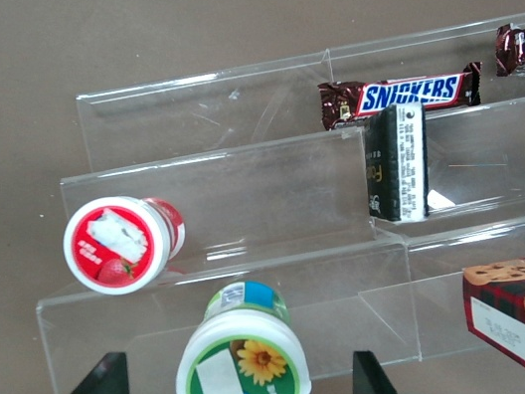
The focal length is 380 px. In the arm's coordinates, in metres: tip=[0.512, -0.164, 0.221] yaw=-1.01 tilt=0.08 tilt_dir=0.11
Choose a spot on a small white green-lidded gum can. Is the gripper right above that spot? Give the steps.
Small white green-lidded gum can: pixel (243, 383)
Going straight down, the gripper lands at: (242, 356)
Gap right in the image ≈ 0.000 m
Gap up in the image ≈ -0.009 m
Image right, in the arm's axes = (cos(yaw), sin(yaw)) = (cos(-1.01), sin(-1.01)) = (0.532, -0.847)
Image up, in the arm's axes = (-sin(yaw), cos(yaw)) = (0.847, 0.532)
Move = gap right · image right + gap up · image up = 0.000 · (0.532, -0.847) + (-0.009) · (0.847, 0.532) = (-0.008, -0.005) m
New position = tip + move = (0.512, -0.164) + (-0.008, -0.005) = (0.504, -0.169) m
Length of the move = √((-0.008)² + (-0.005)²) = 0.009 m
Lined up (within 0.02 m)? 0.009 < 0.02, so yes
